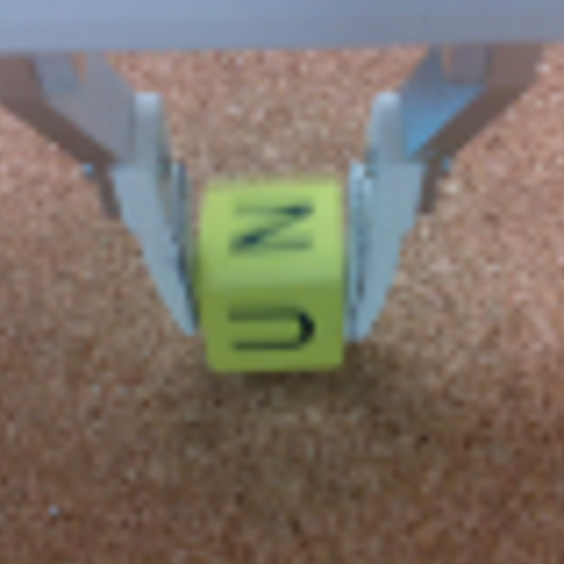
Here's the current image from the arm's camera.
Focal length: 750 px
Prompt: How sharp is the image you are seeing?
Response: It is blurry and low in resolution, with soft edges throughout.

Prompt: please estimate depth for the yellow block at pixel (267, 282)
Response: approx. 17.2cm

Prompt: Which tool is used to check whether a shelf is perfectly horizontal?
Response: A spirit level.

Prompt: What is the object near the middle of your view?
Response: It is a yellow-green block with dark letters on its faces.

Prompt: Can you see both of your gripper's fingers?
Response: Yes, both are visible.

